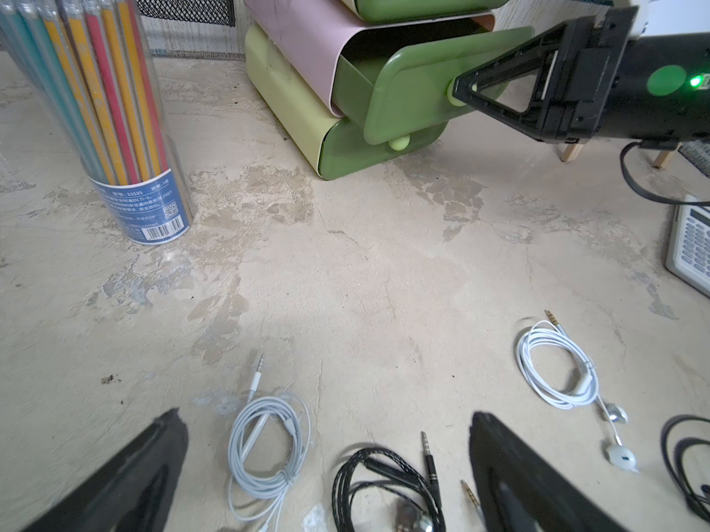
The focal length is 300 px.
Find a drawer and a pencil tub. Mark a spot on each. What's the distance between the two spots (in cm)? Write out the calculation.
Drawer: pixel (399, 67), depth ≈ 21.7 cm
Pencil tub: pixel (79, 54), depth ≈ 15.0 cm
Gap across the image ≈ 18.0 cm
Depth gap = 21.7 - 15.0 = 6.7 cm
Distance = sqrt(gap across the image^2 + depth gap^2) = sqrt(18.0^2 + 6.7^2) = 19.2 cm
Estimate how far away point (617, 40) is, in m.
0.170
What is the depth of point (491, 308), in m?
0.292
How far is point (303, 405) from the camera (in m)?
0.208
